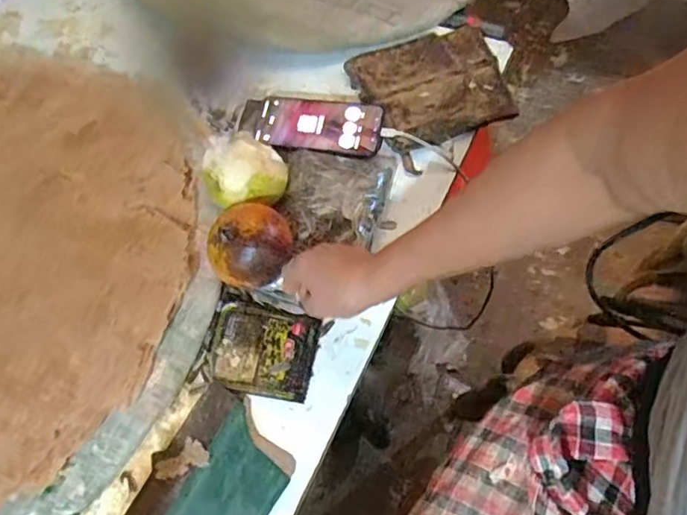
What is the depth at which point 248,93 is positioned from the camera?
782mm

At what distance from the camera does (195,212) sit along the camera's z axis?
66.6cm

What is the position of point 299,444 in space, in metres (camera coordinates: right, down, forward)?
(-0.043, 0.183, 0.563)

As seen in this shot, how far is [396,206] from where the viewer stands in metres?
0.685

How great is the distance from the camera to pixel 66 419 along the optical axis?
0.564m

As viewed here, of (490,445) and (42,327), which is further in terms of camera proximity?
(42,327)

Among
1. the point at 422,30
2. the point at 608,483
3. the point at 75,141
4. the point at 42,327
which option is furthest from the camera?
the point at 422,30

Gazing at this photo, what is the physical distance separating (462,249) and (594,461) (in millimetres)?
166

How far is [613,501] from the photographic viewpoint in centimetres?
32.7

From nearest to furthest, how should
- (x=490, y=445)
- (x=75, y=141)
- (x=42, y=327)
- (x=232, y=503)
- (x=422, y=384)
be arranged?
1. (x=490, y=445)
2. (x=232, y=503)
3. (x=42, y=327)
4. (x=75, y=141)
5. (x=422, y=384)

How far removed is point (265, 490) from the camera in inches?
21.03

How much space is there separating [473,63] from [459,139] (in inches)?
4.89

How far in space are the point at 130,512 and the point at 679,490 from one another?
48.5 centimetres

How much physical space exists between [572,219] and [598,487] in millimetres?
172

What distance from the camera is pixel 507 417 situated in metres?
0.415

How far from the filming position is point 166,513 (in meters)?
0.534

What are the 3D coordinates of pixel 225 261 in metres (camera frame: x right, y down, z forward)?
(-0.120, 0.004, 0.584)

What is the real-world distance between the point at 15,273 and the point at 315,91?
0.433 m

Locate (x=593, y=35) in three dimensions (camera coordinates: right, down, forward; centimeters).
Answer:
(68.6, -61.1, 157.6)

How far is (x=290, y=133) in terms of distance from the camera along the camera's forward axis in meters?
0.719

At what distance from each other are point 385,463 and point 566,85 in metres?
1.136

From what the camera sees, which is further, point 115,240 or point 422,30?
point 422,30

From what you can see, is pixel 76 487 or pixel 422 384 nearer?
pixel 76 487
